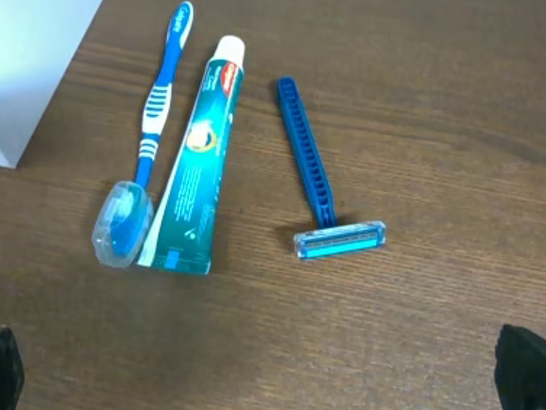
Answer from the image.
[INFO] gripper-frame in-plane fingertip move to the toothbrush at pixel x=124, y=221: left by 5.6 cm and down by 3.3 cm
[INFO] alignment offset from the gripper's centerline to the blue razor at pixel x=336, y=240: right by 4.1 cm and down by 4.4 cm
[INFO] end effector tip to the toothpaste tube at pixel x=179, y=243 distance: 12.9 cm
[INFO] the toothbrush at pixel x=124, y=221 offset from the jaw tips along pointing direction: 11.4 cm
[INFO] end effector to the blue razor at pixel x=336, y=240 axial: 11.7 cm
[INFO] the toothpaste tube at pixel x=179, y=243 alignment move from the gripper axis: left by 3.2 cm and down by 4.6 cm
